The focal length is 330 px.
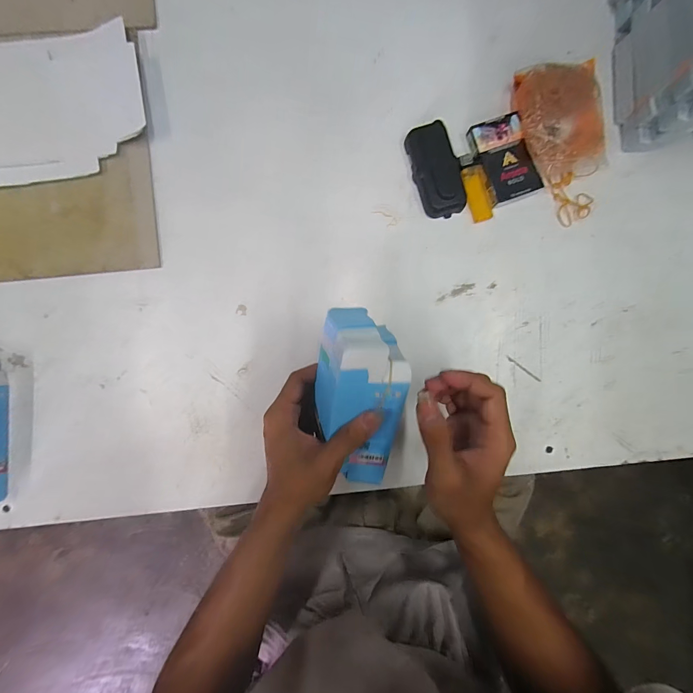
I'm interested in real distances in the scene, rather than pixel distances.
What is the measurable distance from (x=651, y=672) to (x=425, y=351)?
1671 millimetres

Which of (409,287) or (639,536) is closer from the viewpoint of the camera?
(409,287)

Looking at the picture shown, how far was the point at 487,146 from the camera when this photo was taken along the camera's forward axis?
397 mm

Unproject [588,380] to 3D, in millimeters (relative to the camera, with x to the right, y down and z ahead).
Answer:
(298, 42, 411)

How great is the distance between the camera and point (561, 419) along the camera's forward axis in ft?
1.353

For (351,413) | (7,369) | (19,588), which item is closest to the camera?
(351,413)

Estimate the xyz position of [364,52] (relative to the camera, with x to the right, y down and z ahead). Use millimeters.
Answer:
(22, -356, 406)

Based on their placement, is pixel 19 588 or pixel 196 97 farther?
pixel 19 588

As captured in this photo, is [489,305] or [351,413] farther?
[489,305]

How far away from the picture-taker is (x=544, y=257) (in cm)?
41.7

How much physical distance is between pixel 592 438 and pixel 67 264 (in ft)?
2.165

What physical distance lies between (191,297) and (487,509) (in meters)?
0.377

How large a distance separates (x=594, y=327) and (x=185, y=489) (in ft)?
1.749

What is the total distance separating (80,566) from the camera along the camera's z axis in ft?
3.424

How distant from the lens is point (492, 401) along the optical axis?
0.863 ft

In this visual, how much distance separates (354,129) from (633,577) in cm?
173.6

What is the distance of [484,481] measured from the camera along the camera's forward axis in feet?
0.856

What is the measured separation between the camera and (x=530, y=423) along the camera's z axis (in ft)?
1.359

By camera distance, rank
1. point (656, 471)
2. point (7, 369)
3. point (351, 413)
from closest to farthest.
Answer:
point (351, 413) → point (7, 369) → point (656, 471)

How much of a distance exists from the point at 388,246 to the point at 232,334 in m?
0.216

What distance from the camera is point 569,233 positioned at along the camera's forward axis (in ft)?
1.369

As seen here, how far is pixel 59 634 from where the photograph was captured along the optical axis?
1.042 m

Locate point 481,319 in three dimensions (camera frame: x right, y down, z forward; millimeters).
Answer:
(167, -34, 413)
